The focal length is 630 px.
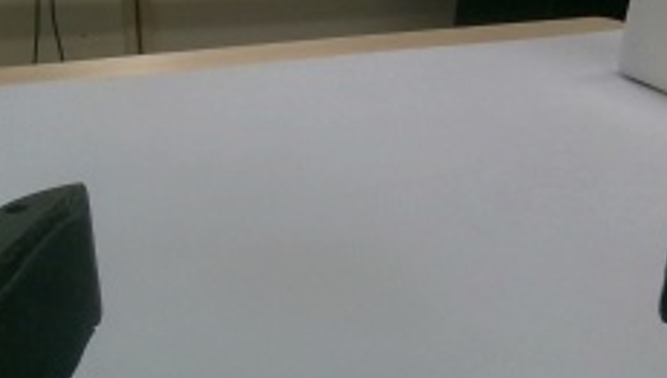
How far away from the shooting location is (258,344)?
0.220 m

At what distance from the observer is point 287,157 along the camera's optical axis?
1.109 feet

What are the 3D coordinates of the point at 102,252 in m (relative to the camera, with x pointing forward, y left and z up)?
(0.256, 0.095, -0.026)

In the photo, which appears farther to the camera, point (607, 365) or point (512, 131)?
point (512, 131)

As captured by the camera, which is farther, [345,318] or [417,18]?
[417,18]

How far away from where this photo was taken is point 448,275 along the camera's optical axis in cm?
26.4

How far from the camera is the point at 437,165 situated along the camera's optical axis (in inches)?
13.61

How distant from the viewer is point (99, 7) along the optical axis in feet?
4.611

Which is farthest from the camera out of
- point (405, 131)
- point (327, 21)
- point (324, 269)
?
point (327, 21)

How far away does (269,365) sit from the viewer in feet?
0.699

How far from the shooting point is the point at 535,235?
295 millimetres

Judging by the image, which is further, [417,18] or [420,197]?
[417,18]

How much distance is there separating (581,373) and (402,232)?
97mm

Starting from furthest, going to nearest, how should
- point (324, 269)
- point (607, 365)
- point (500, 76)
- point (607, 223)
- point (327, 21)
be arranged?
point (327, 21) → point (500, 76) → point (607, 223) → point (324, 269) → point (607, 365)

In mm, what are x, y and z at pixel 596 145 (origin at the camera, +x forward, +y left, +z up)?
(385, -160, 27)

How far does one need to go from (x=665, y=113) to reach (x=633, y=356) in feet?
0.870

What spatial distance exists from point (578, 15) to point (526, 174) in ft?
4.144

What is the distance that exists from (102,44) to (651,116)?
1.304 m

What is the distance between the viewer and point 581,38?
56.6 centimetres

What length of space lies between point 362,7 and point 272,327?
65.12 inches

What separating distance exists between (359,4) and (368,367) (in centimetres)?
165.9

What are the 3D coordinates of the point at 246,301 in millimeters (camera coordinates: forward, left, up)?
(239, 33, -43)

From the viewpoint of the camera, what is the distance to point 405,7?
1848 millimetres
